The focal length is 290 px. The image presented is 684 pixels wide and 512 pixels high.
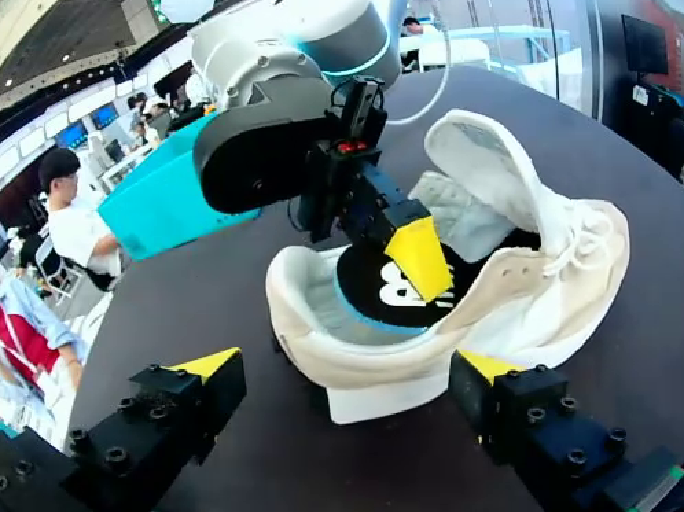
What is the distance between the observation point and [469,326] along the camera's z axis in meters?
0.120

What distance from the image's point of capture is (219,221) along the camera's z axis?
1.409 ft

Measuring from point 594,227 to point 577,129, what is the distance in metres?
0.386

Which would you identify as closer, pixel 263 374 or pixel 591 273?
pixel 591 273

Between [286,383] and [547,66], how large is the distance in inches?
89.28

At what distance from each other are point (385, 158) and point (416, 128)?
0.121 metres

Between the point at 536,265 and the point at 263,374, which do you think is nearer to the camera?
the point at 536,265

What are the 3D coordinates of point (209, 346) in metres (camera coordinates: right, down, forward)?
(-0.140, 0.097, 0.275)

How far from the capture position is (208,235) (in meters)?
0.441

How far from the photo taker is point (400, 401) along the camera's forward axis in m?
0.173

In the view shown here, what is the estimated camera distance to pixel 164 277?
40.1cm

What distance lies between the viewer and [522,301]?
12.7 centimetres

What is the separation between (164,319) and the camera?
13.02 inches

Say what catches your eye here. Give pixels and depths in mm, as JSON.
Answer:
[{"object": "insole", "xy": [386, 299], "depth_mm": 139}, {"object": "shoe", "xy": [517, 280], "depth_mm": 114}]

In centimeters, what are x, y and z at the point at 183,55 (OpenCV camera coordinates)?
(-389.5, -478.6, 500.1)

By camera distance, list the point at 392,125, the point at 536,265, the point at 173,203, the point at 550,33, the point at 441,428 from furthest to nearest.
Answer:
the point at 550,33 → the point at 392,125 → the point at 173,203 → the point at 441,428 → the point at 536,265

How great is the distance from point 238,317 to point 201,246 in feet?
0.632

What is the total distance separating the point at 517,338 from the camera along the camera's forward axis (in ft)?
0.450
